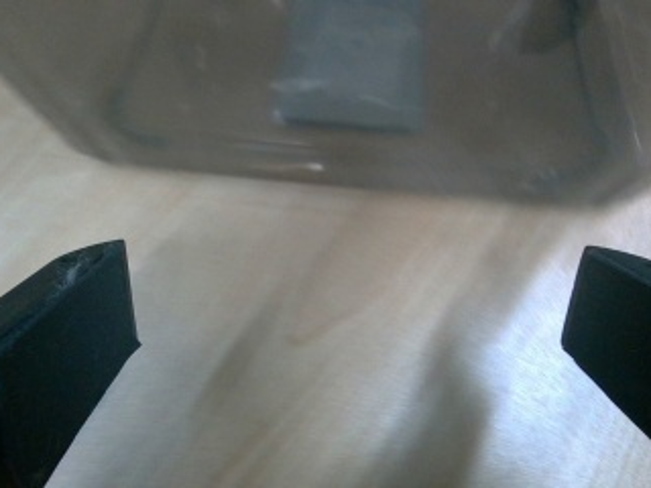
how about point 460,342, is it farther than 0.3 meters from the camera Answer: no
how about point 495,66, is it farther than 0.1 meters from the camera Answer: yes
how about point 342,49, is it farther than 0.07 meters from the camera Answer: yes
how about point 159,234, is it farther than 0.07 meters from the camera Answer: yes
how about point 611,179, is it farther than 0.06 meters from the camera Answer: yes
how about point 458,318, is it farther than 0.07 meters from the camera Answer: yes
